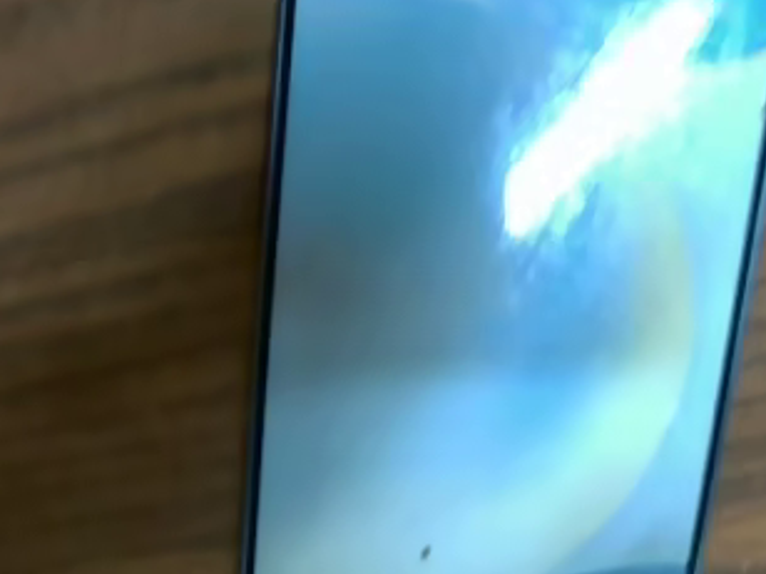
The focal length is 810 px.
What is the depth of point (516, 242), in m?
0.126
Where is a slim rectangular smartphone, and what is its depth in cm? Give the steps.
Location: (533, 68)
Edges: (262, 353), (726, 385)
Apparent span = sqrt((726 - 262)^2 + (385 - 353)^2) = 465 px
Physical span ≈ 7.6 cm
Distance from the camera = focal length * physical span / apparent span = 810 * 7.6 / 465 = 13.2 cm
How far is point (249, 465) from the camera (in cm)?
13.5
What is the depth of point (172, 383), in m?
0.131
